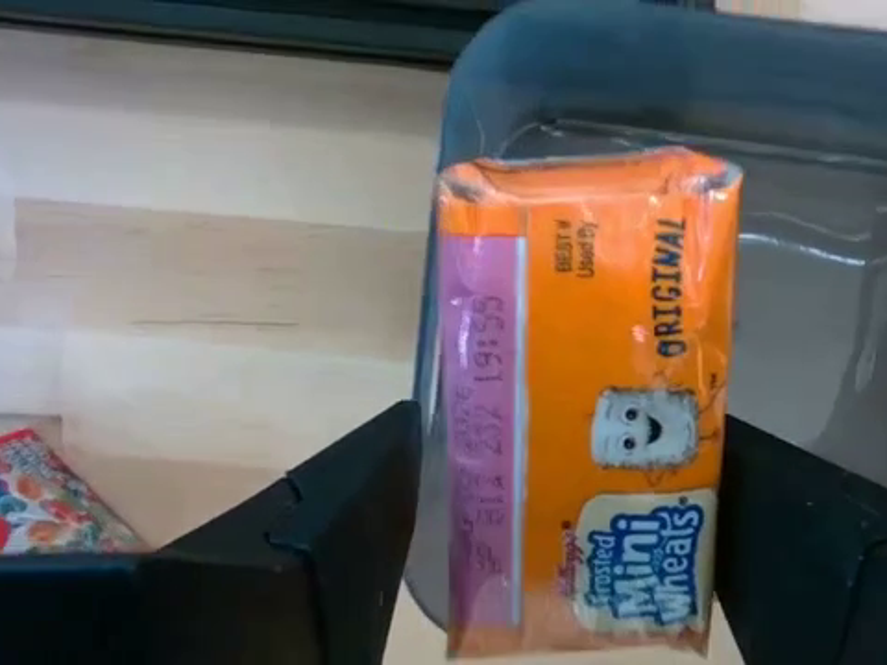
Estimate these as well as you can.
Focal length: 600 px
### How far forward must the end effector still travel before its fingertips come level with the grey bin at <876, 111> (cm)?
10.5 centimetres

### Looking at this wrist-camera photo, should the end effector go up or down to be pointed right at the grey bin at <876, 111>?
Up

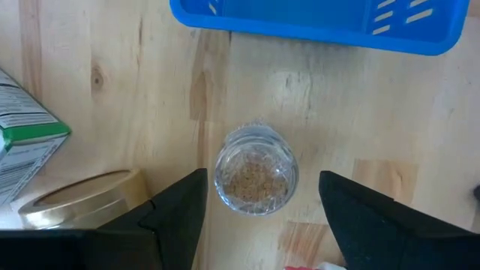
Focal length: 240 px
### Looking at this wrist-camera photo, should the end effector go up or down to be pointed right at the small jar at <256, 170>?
Up

